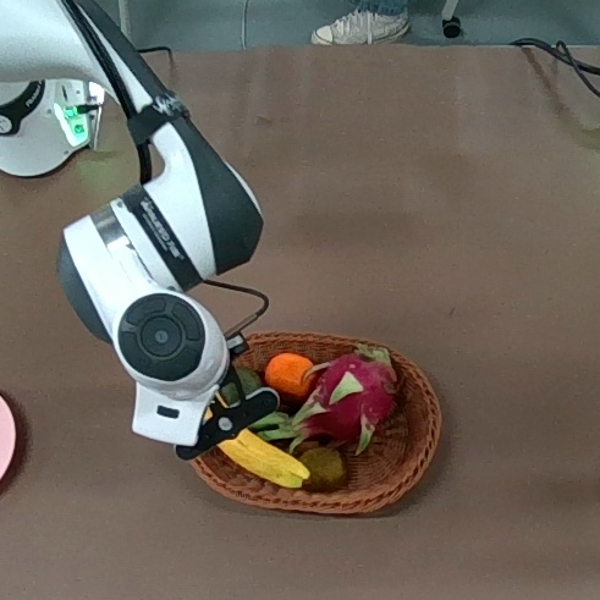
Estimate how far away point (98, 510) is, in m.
1.10
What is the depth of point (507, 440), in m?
1.12
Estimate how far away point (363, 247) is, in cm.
123.7
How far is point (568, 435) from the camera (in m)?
1.12
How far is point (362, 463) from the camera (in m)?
1.10
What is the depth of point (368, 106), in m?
1.32
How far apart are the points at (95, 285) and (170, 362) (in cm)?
9.2
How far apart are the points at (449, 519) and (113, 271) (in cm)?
59.9
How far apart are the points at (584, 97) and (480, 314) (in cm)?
44.6
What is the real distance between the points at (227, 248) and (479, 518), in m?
0.56
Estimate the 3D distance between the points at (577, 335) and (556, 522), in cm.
28.4
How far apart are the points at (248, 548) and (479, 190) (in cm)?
66.2
